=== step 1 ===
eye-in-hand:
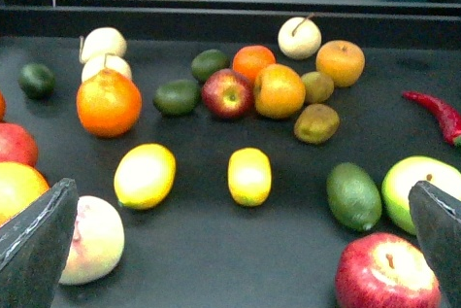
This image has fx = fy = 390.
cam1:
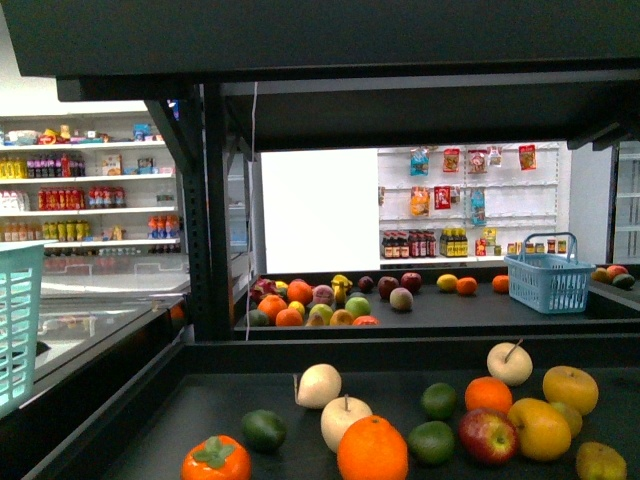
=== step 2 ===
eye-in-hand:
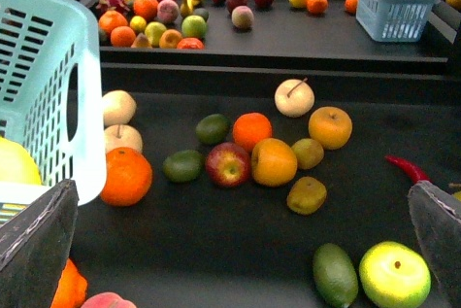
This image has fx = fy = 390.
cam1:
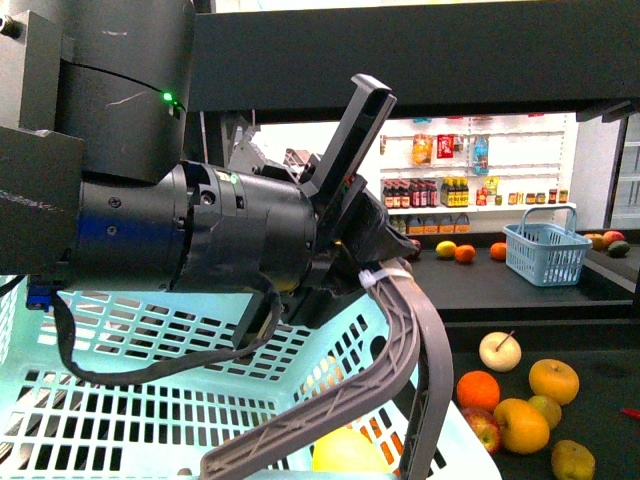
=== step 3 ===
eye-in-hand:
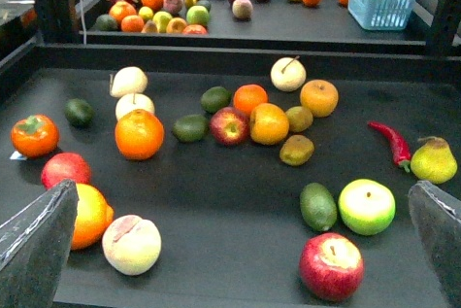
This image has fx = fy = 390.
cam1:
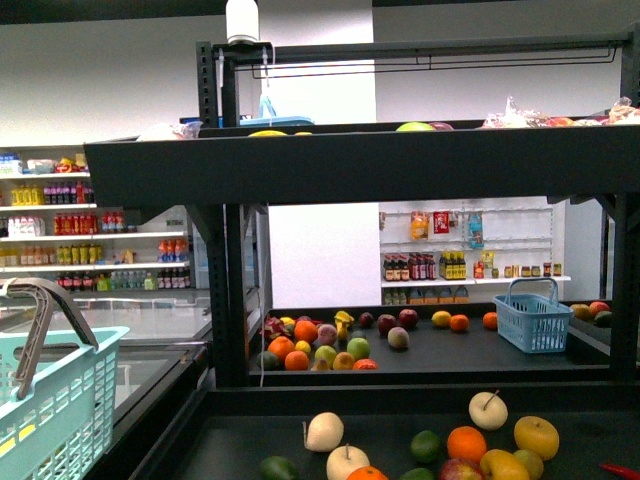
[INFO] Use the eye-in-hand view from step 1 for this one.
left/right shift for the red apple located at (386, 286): 13.7 cm to the right
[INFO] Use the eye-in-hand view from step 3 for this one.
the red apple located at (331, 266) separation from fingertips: 43.4 cm
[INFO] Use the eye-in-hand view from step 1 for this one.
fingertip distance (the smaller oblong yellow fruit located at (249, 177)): 38.2 cm
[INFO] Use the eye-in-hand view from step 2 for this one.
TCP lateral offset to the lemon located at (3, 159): 23.1 cm to the left
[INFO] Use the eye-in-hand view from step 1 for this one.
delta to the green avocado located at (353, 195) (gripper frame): 15.8 cm to the right, 23.9 cm down, 25.7 cm forward
